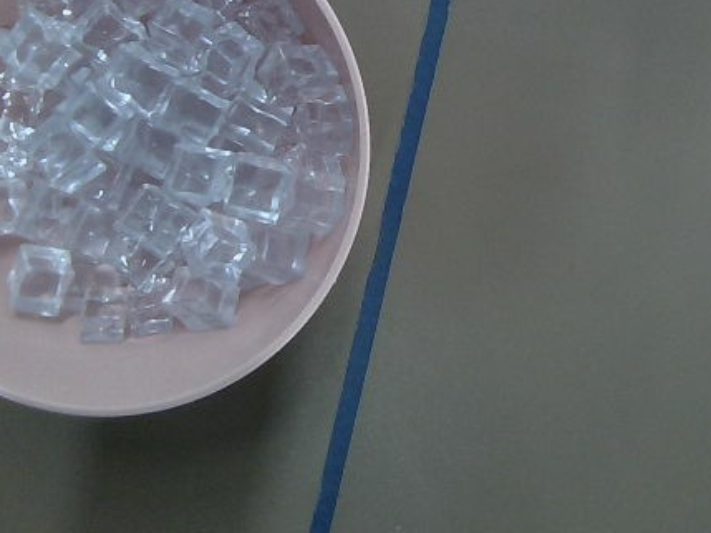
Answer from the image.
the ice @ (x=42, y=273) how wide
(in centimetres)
2.7
